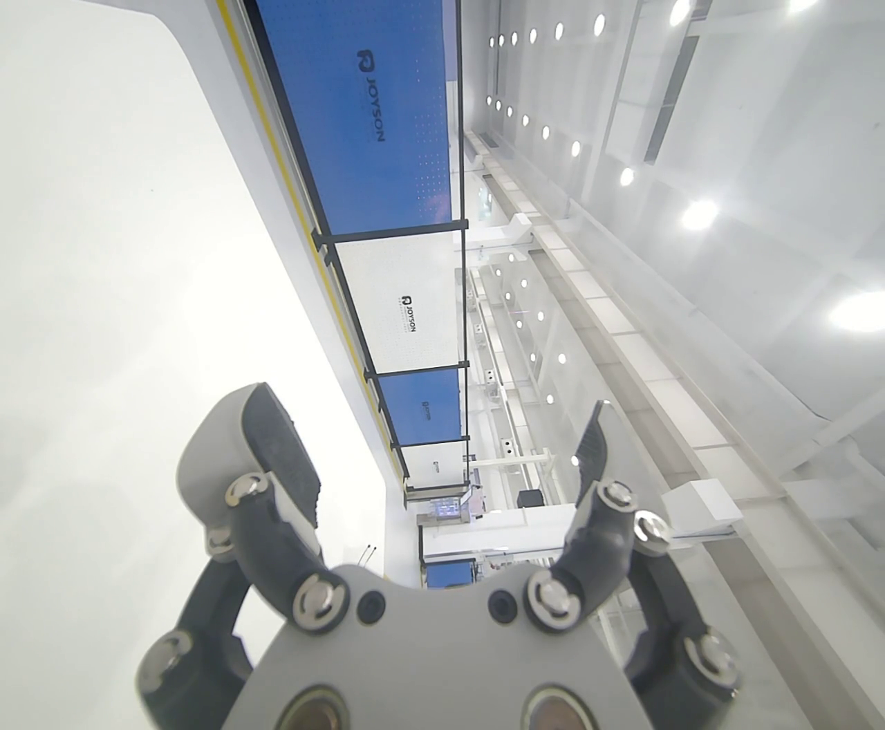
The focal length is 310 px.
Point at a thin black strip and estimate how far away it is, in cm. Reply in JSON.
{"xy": [434, 227], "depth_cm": 211.6}
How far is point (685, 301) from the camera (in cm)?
297.8
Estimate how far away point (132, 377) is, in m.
0.209
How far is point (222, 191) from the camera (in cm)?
32.5
